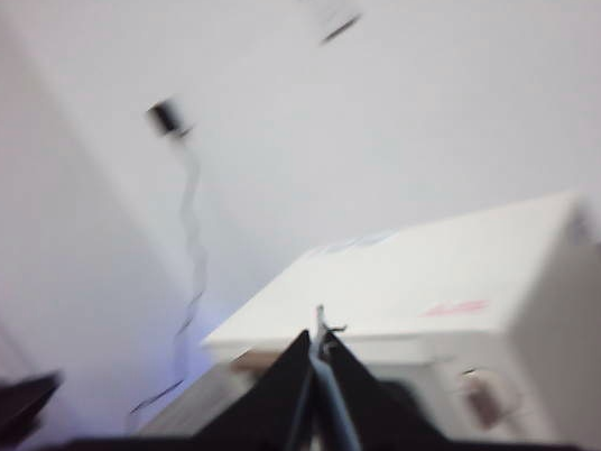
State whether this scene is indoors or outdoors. The scene is indoors.
I'm aiming for the spot at (444,302): left or right from here? Reply in plain English. For alignment with the spot at (444,302), the direction of travel is right.
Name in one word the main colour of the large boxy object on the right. White
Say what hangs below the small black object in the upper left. A thin cord hangs below it.
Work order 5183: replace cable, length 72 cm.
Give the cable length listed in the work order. The cable length listed is 72 cm.
How far in the gripper's pointing direction does the spot at (444,302) lie beyond the fingertips? Reply in plain English. The fingertips would draw level with the spot at (444,302) after a forward move of 21.1 centimeters.
